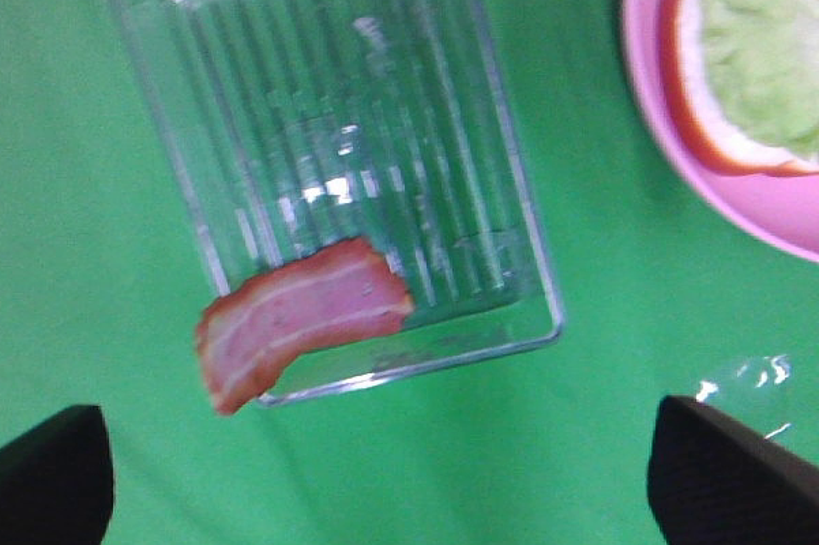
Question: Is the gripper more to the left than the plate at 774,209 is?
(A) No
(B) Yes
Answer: B

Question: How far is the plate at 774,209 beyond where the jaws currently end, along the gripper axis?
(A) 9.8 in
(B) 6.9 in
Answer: B

